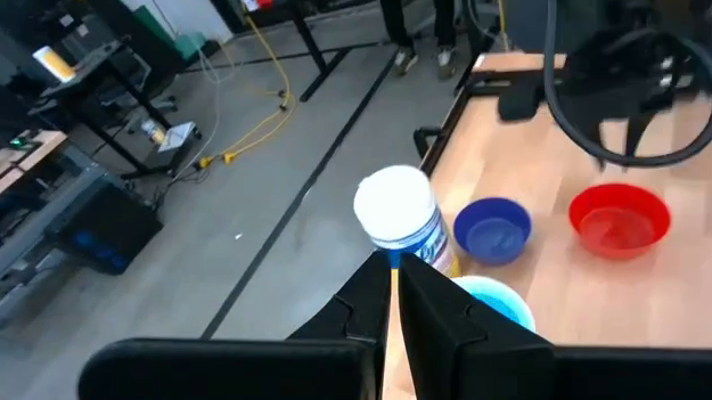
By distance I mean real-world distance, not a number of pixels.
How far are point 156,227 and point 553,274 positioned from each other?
2567 millimetres

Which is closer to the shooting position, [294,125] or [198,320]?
[198,320]

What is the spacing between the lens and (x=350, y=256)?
5.713 feet

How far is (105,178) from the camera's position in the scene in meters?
2.289

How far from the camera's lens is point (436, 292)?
0.077 m

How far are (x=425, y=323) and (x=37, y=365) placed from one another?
2.877 meters

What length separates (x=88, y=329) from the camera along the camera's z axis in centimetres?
211.6

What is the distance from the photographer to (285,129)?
2735 millimetres

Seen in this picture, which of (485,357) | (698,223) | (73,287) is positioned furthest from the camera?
(73,287)

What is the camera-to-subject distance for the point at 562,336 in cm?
47.8

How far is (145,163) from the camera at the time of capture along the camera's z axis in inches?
117.07

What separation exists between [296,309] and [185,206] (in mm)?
1379

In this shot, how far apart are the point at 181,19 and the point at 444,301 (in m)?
5.011

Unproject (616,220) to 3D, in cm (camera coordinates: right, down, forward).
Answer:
(39.0, 3.1, 54.5)

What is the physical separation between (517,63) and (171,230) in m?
2.326

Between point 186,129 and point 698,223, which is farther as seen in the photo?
point 186,129

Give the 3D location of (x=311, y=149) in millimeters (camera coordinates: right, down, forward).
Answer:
(-294, -330, 2441)

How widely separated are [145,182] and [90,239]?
88.1cm

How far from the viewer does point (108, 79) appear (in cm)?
315.7

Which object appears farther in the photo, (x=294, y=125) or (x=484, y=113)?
(x=294, y=125)

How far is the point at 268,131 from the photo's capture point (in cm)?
282.2

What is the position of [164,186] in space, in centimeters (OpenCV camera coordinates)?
(-147.2, -10.4, 282.4)

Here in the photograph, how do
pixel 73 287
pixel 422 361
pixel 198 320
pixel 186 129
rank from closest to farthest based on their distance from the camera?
pixel 422 361
pixel 198 320
pixel 73 287
pixel 186 129
